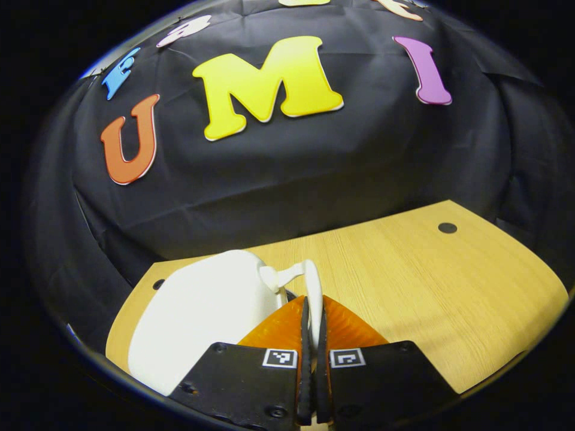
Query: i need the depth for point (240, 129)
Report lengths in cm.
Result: Roughly 39.8 cm from the viewpoint.
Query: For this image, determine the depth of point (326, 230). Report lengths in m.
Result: 0.524 m or so.
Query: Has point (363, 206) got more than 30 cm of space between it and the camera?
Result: yes
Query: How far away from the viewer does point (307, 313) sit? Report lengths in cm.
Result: I'd say 10.9 cm.
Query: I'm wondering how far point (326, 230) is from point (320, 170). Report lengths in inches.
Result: ~7.5 in
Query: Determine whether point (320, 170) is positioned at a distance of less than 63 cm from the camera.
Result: yes
